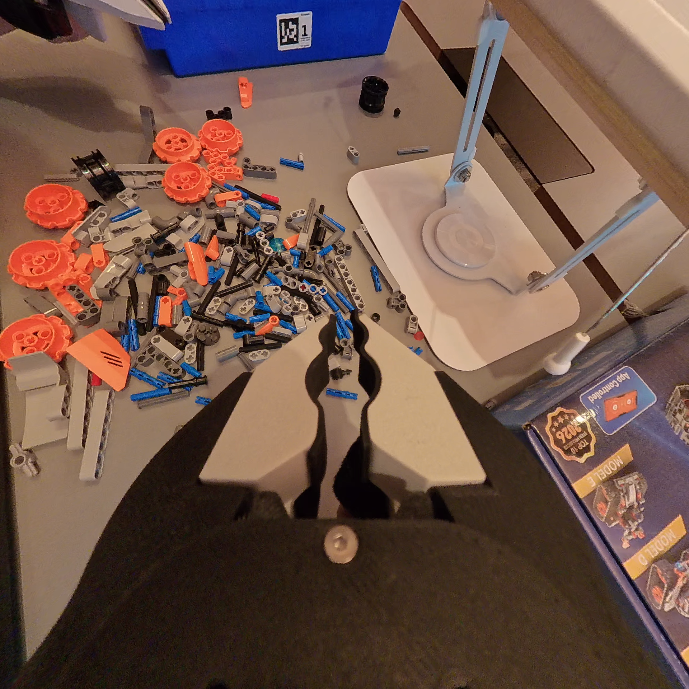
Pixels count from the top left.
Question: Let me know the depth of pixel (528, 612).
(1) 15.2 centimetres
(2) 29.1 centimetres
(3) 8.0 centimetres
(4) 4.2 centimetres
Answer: 4

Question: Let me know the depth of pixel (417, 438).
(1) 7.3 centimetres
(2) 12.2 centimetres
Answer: 1

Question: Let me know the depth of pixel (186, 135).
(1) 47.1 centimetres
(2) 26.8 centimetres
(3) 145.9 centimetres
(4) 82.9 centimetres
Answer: 2

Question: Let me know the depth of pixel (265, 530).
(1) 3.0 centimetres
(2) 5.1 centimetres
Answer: 2

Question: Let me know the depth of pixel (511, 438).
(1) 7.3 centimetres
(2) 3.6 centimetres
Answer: 1

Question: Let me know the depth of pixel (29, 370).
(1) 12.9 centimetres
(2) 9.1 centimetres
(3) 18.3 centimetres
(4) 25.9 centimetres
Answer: 3

